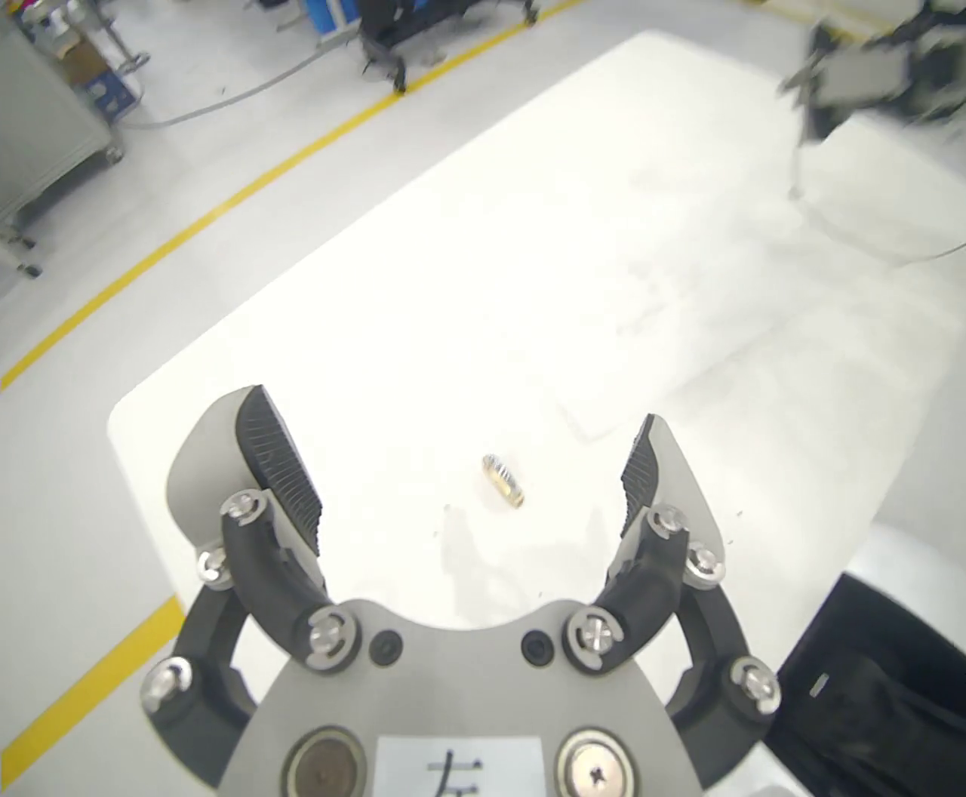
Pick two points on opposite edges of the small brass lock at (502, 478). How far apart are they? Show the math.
Actual span: about 5.0 cm
Edges: (485, 455), (521, 503)
Span in pixels = sqrt((521 - 485)^2 + (503 - 455)^2) = 60 px
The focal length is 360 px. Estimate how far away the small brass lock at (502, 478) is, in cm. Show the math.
Distance = focal length * actual span / span in pixels = 360 * 5.0 / 60 = 30.0 cm
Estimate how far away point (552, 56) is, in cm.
180.8
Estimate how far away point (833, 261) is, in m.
0.36
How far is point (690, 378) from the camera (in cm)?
32.7
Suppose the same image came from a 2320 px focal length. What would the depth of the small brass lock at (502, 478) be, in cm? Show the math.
Distance = focal length * actual span / span in pixels = 2320 * 5.0 / 60 = 193.3 cm
